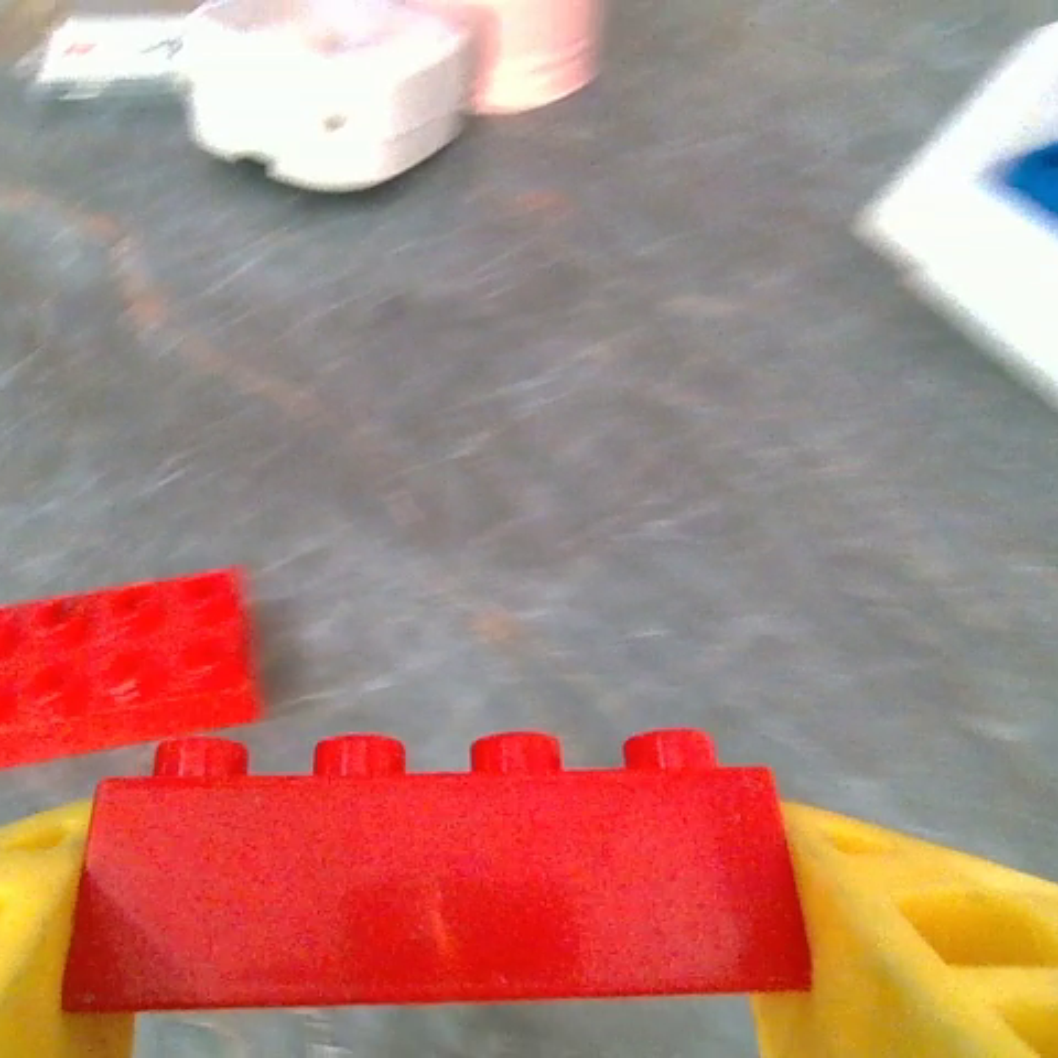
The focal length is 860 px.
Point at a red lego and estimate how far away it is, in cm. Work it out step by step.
Location: (360, 880)
Edges: (83, 877), (788, 857)
Span in pixels = sqrt((788 - 83)^2 + (877 - 857)^2) = 705 px
Physical span ≈ 6.5 cm
Depth = focal length * physical span / span in pixels = 860 * 6.5 / 705 = 7.9 cm
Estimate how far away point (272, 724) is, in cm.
20.1
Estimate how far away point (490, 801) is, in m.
0.080
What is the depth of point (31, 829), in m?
0.083
